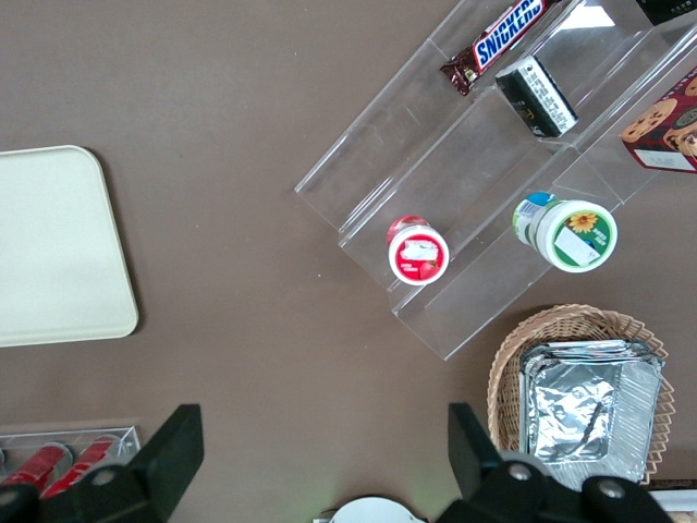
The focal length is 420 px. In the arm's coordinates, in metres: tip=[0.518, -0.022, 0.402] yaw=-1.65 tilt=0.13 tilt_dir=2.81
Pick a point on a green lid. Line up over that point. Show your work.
Green lid: pixel (576, 235)
Spot straight below the gripper: (357, 222)
Error right in the image ~ 0.172 m
Error up in the image ~ 0.027 m, ignoring height (the point only appears below the landing spot because of the viewpoint)
Image right, in the arm's axes = (cos(yaw), sin(yaw)) = (cos(-1.65), sin(-1.65)) = (-0.079, -0.997)
Image up, in the arm's axes = (-sin(yaw), cos(yaw)) = (0.997, -0.079)
Move = error right * image right + error up * image up = 0.172 * (-0.079, -0.997) + 0.027 * (0.997, -0.079) = (0.013, -0.174) m
Goal = tip + move = (0.518, -0.022) + (0.013, -0.174) = (0.531, -0.196) m
Length of the move = sqrt(0.013**2 + (-0.174)**2) = 0.174 m
Lined up before the move (within 0.02 m)? 0.174 >= 0.02, so no
